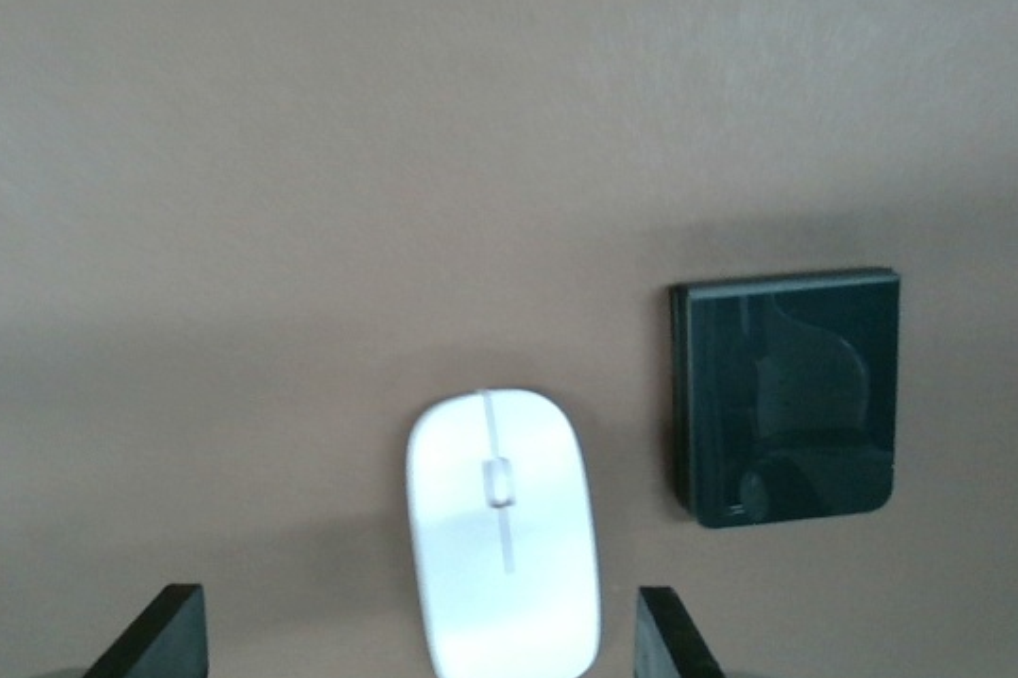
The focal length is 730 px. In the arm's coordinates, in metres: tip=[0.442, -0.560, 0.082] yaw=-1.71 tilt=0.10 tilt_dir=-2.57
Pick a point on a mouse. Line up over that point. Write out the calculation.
Mouse: pixel (495, 474)
Going straight down, the gripper lands at: (419, 511)
Offset right in the image ≈ 0.025 m
Offset up in the image ≈ 0.012 m
Image right, in the arm's axes = (cos(yaw), sin(yaw)) = (cos(-1.71), sin(-1.71)) = (-0.139, -0.990)
Image up, in the arm's axes = (-sin(yaw), cos(yaw)) = (0.990, -0.139)
Move = offset right · image right + offset up · image up = 0.025 · (-0.139, -0.990) + 0.012 · (0.990, -0.139) = (0.008, -0.026) m
Goal = tip + move = (0.442, -0.560) + (0.008, -0.026) = (0.450, -0.586) m
Length of the move = √(0.008² + (-0.026)²) = 0.027 m
Lined up before the move (within 0.02 m)? 0.027 ≥ 0.02, so no
